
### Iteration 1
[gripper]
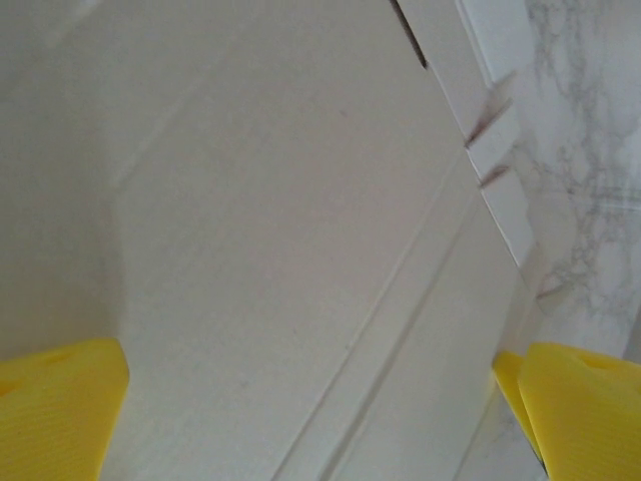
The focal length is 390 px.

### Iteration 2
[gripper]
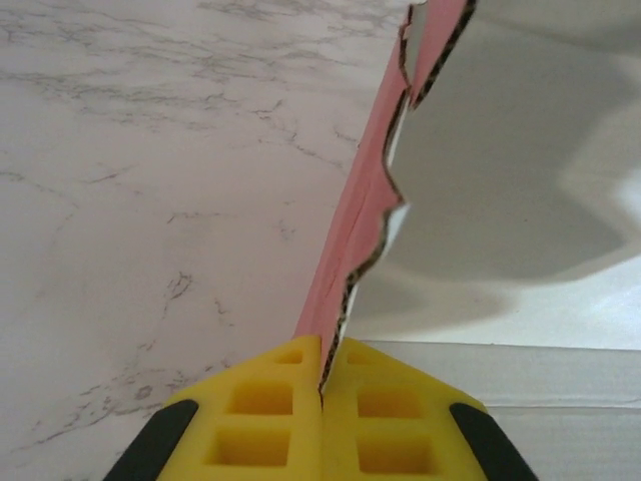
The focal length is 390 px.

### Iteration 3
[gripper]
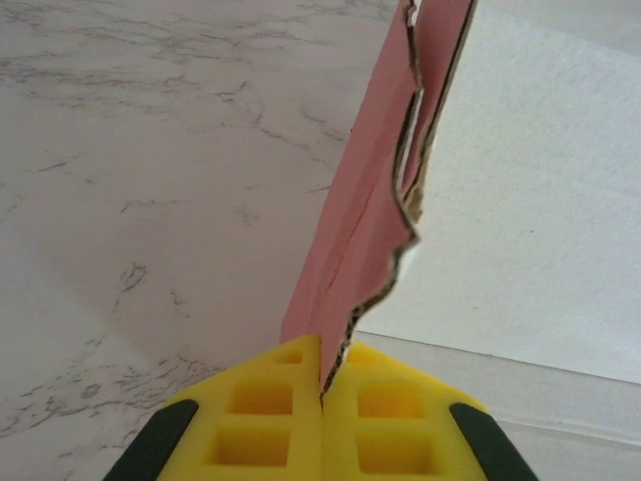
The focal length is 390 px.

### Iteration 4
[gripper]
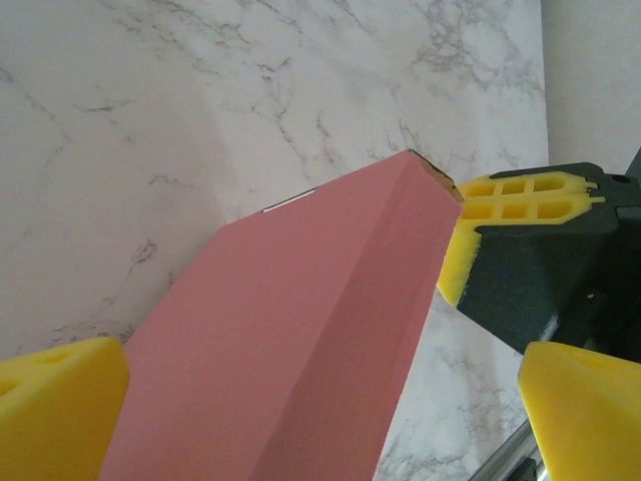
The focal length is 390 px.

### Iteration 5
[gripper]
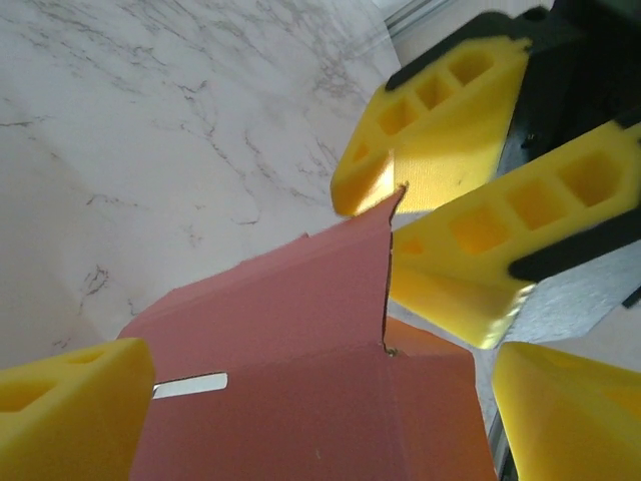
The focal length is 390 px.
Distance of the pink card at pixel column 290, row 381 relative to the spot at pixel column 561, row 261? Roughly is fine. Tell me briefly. Just about 6 cm.
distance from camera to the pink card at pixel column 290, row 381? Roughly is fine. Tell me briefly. Depth: 9 cm.
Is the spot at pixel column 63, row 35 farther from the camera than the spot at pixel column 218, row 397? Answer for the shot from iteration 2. yes
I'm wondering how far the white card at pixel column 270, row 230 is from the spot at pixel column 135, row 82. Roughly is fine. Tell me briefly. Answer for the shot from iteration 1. Roughly 5 cm.
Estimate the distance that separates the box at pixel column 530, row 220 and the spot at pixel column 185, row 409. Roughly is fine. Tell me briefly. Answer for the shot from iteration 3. About 11 cm.
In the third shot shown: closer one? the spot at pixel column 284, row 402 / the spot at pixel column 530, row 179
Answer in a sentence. It's the spot at pixel column 284, row 402.
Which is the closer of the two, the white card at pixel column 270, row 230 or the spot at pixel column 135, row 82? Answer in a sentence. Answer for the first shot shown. It's the spot at pixel column 135, row 82.
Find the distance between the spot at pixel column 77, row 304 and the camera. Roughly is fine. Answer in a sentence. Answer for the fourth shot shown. It's roughly 18 cm from the lens.
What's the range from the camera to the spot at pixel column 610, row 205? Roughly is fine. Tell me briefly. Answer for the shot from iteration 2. About 12 cm from the camera.
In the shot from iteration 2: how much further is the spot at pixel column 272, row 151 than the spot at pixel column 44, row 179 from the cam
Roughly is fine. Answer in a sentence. The spot at pixel column 272, row 151 sits 5 cm further back.
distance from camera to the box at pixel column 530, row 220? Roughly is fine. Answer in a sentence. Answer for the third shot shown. That's 12 cm.
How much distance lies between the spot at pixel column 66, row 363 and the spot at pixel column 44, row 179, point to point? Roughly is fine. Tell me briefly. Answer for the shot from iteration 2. About 9 cm, straight-line.
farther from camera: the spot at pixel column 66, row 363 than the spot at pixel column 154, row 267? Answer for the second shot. no
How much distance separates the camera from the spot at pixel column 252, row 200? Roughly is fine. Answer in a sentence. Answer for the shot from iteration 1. I'd estimate 12 cm.
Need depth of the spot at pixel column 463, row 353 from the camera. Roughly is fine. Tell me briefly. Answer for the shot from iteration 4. Estimated at 42 cm.
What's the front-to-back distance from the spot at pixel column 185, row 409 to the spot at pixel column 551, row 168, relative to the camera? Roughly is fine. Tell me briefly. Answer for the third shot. Approximately 4 cm.
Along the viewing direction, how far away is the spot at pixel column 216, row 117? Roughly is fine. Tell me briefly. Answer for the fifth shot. Roughly 26 cm from the viewpoint.
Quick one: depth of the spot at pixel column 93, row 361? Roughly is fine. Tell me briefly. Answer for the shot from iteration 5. Roughly 8 cm.
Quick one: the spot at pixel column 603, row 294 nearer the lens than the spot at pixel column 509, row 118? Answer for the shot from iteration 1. no
